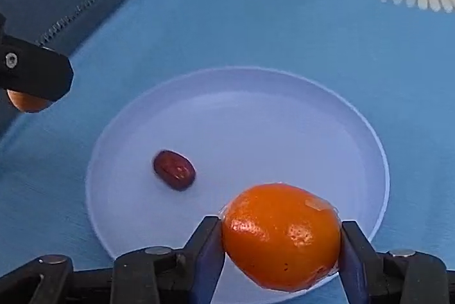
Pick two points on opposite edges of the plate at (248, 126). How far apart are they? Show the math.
Actual span ≈ 20.0 cm
Edge pixels: (88, 168), (382, 146)
Span in pixels = √((382 − 88)² + (168 − 146)²) = 295 px
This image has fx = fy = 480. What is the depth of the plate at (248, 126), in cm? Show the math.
Depth = focal length × actual span ÷ span in pixels = 480 × 20.0 ÷ 295 = 32.5 cm
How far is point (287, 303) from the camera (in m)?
0.266
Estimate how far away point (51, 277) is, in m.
0.082
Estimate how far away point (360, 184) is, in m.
0.316
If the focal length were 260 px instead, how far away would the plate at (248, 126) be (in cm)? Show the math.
Depth = focal length × actual span ÷ span in pixels = 260 × 20.0 ÷ 295 = 17.6 cm
